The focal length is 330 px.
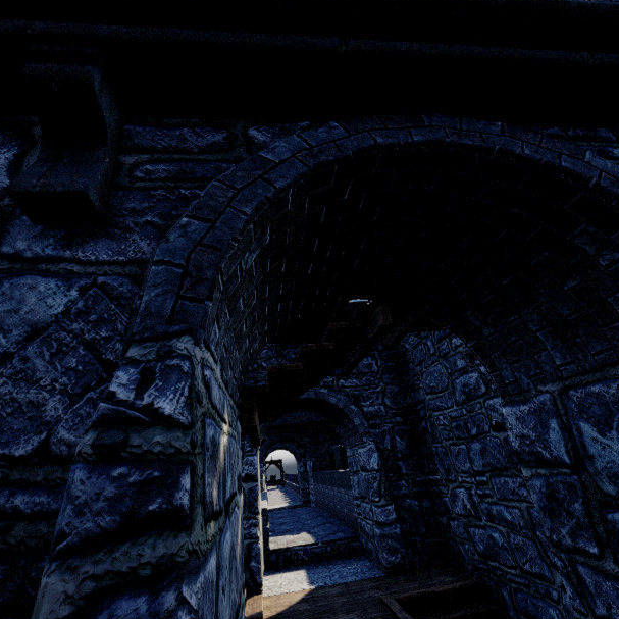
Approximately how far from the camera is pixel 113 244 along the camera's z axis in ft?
5.09

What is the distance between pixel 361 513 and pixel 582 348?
28.2 ft

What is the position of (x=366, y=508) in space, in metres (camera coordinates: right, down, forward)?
(1.50, 5.25, 8.79)

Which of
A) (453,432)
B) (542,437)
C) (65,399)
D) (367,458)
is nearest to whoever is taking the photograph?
(65,399)

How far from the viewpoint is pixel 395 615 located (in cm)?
561

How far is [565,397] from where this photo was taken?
2847mm

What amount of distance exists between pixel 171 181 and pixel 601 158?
2709mm

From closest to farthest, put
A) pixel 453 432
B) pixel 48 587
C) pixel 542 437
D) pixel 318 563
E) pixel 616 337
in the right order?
pixel 48 587 → pixel 616 337 → pixel 542 437 → pixel 453 432 → pixel 318 563

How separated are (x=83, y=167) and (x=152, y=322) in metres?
0.89

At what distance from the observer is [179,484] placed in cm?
103

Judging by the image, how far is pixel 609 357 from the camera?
97.1 inches

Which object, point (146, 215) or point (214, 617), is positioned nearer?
point (214, 617)

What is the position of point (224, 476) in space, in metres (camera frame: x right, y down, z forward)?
(-0.46, 0.90, 1.78)

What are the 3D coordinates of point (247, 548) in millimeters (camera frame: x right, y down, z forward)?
(-1399, 5327, 7397)

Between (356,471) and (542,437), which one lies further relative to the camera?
(356,471)

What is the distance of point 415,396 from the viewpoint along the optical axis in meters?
9.13

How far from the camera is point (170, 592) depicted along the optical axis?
909mm

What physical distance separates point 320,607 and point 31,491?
737cm

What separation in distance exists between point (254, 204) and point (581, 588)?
4.02 metres

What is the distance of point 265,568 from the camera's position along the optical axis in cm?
908

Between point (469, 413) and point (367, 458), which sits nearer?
point (469, 413)

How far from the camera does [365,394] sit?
9506mm

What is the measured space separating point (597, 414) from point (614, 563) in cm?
110
